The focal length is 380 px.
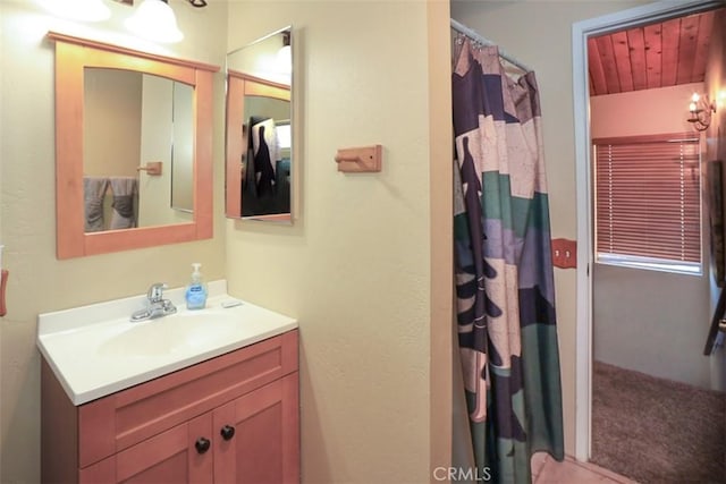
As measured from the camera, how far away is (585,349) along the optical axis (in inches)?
74.0

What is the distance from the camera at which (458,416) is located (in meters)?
1.42

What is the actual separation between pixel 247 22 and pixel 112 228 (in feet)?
3.34

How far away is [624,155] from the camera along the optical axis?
3.26m

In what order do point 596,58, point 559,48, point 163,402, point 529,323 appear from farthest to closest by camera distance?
point 596,58
point 559,48
point 529,323
point 163,402

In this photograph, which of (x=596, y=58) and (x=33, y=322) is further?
(x=596, y=58)

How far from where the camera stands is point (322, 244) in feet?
4.37

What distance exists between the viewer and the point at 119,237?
1460 millimetres

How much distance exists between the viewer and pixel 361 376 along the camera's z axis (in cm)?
124

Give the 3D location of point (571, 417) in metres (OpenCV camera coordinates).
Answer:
(1.06, 0.89, 1.93)

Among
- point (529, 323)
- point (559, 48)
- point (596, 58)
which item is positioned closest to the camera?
point (529, 323)

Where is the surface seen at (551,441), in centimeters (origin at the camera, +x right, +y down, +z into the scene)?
(80, 84, 159)

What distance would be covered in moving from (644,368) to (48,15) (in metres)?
4.10

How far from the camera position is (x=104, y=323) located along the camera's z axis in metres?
1.42

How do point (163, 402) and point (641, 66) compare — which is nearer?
point (163, 402)

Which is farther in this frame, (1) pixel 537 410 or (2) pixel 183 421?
(1) pixel 537 410

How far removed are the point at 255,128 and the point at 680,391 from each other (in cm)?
332

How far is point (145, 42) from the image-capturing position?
1.47 metres

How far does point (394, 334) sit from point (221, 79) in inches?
54.2

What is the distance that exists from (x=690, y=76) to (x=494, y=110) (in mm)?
2757

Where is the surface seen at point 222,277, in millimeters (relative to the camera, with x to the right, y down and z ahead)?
(-661, 166, 1786)

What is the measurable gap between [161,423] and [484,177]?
4.01 ft

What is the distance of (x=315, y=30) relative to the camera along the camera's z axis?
1.32 meters
